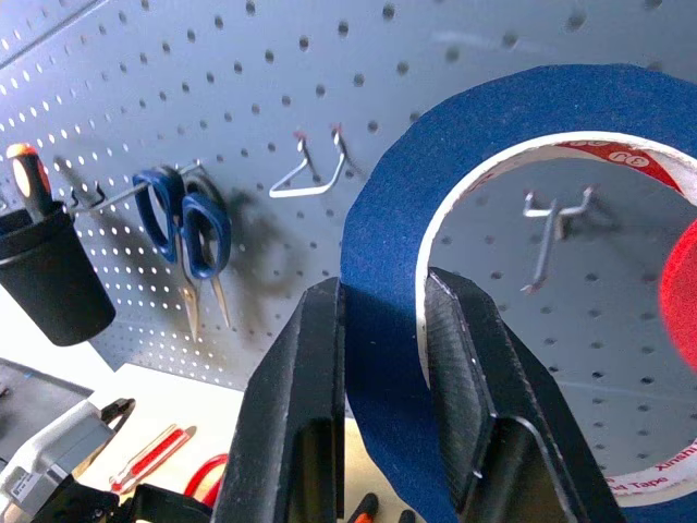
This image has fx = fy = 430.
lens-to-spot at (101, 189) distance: 40.3 centimetres
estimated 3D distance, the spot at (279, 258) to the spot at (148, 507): 19.9 centimetres
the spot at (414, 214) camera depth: 10.1 centimetres
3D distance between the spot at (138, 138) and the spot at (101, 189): 10.0 centimetres
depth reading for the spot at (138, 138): 33.5 centimetres
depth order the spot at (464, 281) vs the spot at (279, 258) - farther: the spot at (279, 258)
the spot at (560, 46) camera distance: 18.2 centimetres
